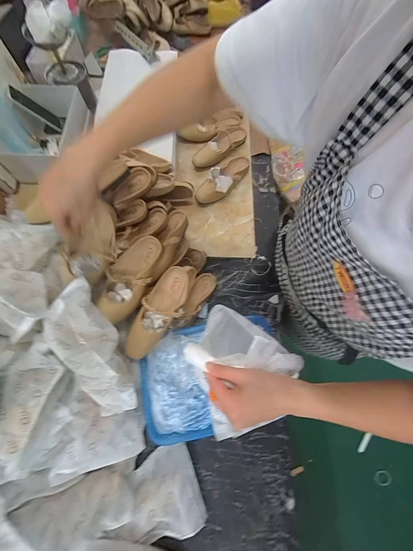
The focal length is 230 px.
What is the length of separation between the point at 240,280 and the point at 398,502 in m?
1.610

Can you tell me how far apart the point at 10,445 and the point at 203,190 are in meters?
0.738

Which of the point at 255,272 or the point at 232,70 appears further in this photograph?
the point at 255,272

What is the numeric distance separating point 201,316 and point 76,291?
1.126 ft

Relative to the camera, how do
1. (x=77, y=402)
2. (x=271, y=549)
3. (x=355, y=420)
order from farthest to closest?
(x=271, y=549) → (x=77, y=402) → (x=355, y=420)

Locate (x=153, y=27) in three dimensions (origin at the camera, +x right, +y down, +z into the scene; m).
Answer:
(-0.222, -1.034, 0.963)

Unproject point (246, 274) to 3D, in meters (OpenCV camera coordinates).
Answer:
(0.122, -0.003, 0.706)

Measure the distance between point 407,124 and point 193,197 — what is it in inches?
24.88

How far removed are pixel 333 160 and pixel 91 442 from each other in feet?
1.936

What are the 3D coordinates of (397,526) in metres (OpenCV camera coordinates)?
(0.992, 1.304, 1.197)

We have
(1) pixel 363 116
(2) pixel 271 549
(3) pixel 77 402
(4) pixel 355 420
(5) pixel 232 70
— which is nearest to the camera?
(1) pixel 363 116

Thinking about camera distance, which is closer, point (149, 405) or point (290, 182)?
point (149, 405)

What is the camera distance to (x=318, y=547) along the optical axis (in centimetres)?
109.5

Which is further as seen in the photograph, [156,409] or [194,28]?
[194,28]

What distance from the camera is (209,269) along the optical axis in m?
0.710

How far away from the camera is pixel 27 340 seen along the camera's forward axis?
423 millimetres

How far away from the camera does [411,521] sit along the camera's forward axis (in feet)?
3.907

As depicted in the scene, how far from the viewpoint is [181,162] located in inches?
32.42

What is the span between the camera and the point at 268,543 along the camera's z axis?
51.0 cm

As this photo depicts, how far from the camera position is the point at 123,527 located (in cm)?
46.9

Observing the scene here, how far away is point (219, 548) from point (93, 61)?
1.597 m

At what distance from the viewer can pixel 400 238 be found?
8.15 inches

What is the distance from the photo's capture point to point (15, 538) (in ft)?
1.277
